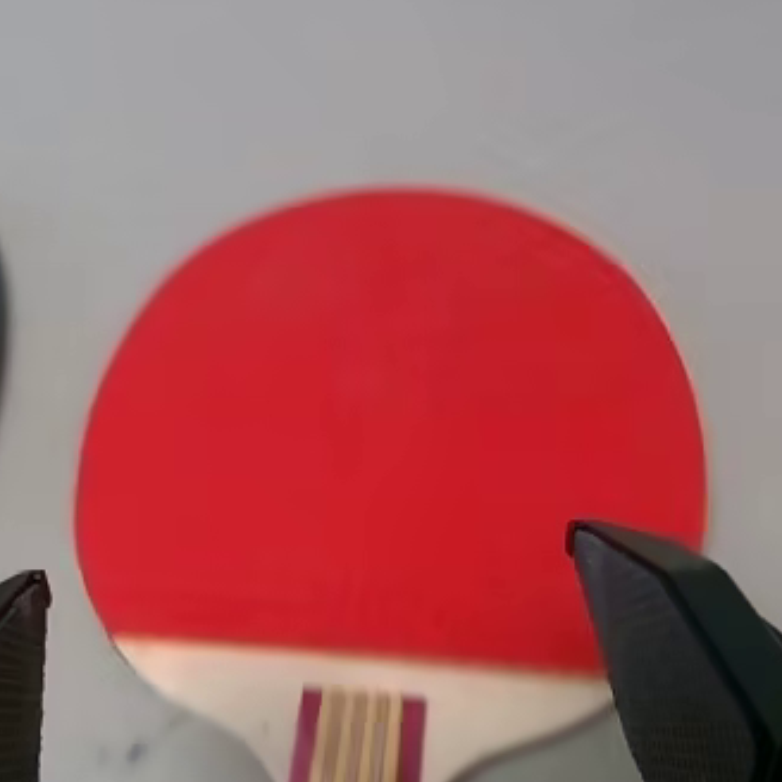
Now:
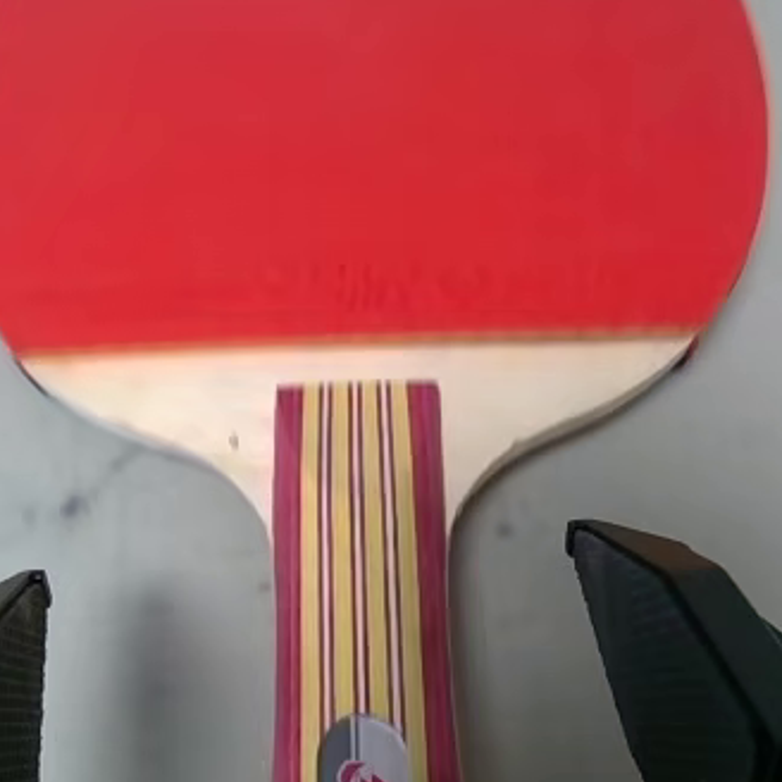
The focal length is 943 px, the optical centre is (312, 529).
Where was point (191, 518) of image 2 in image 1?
[225, 775]
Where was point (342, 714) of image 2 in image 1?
out of view
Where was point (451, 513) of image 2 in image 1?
out of view
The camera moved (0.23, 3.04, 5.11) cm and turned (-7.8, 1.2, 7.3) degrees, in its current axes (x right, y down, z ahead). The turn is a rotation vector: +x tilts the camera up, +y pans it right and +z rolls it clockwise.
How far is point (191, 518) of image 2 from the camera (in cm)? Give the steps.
In image 1: (225, 775)
Lens distortion: small
Corrected for the turn = (225, 775) rotated by (7.8, -1.2, -7.3) degrees = (231, 652)
Parallax in y = 652 − 518 = 134 px
Pixels from centre = 652 − 529 = 123 px
Depth = (focal length × move down − pixels from centre × move ahead) ÷ parallax = (943 × 3.04 − 123 × 5.11) ÷ 134 = (2866.72 − 628.53) ÷ 134 = 2238.19 ÷ 134 = 16.7 cm
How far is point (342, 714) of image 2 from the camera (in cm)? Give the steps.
In image 1: out of view, so can't triangulate
Depth by eye ≈ 14.1 cm
